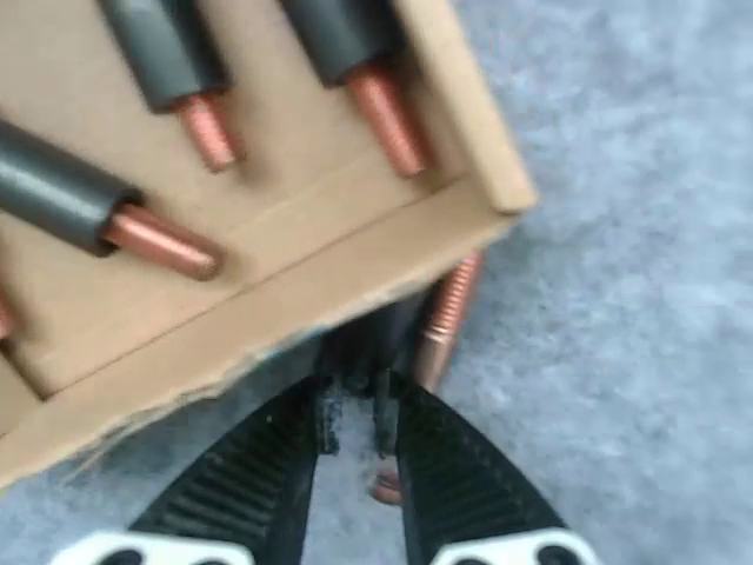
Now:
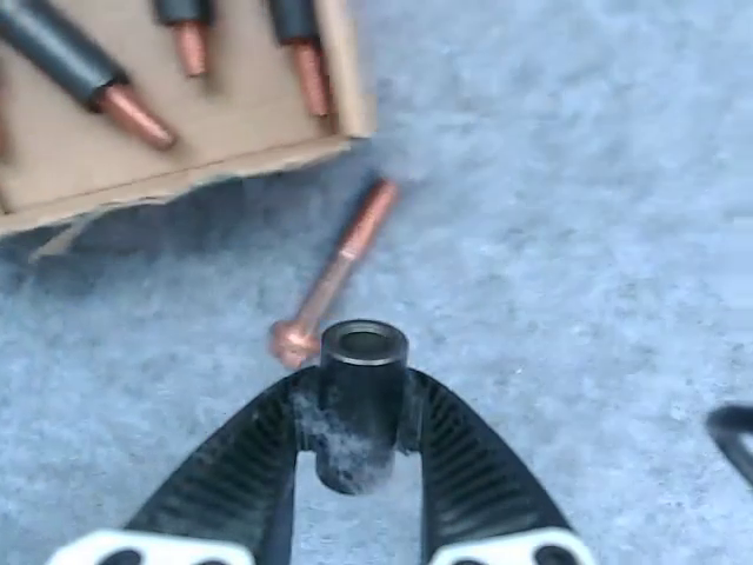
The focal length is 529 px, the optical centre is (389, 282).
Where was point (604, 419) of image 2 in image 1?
out of view
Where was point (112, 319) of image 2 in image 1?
hidden
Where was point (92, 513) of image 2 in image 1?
out of view
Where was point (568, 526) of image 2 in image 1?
on the gripper
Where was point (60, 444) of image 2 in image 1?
out of view
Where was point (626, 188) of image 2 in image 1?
out of view
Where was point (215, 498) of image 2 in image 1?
on the gripper
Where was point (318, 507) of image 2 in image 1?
out of view
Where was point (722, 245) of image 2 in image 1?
out of view
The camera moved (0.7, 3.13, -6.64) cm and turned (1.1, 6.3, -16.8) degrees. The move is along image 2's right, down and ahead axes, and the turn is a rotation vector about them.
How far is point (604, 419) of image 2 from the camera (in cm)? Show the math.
Match in image 1: out of view, so can't triangulate
Depth by eye: about 20.8 cm
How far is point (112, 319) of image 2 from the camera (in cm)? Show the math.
Match in image 1: hidden, so can't triangulate
Depth by eye: about 20.4 cm
